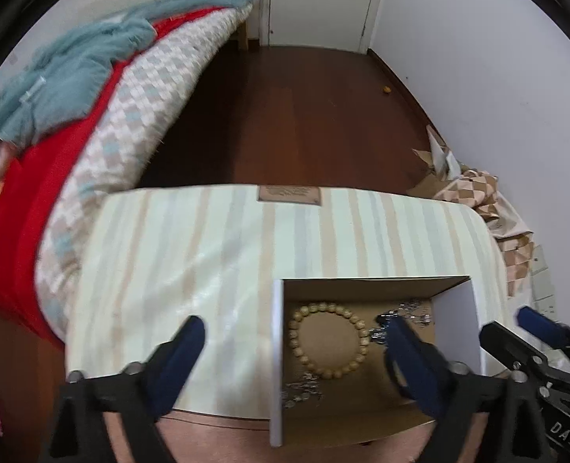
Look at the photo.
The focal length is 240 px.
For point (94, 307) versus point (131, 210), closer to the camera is point (94, 307).
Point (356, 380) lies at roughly 19 centimetres from the camera.
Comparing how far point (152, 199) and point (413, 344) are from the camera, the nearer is point (413, 344).
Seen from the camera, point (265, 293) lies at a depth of 22 centimetres.
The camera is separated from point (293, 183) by 87 centimetres.
